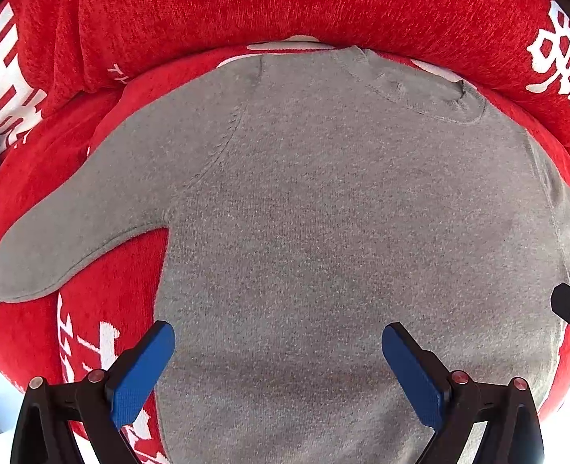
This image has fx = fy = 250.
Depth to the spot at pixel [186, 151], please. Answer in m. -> 0.173m.
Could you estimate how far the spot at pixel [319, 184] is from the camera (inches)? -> 6.4in.
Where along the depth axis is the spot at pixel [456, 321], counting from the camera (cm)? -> 13.2cm.
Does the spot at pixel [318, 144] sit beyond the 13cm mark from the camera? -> Yes.
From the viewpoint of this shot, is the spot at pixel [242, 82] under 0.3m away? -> Yes.
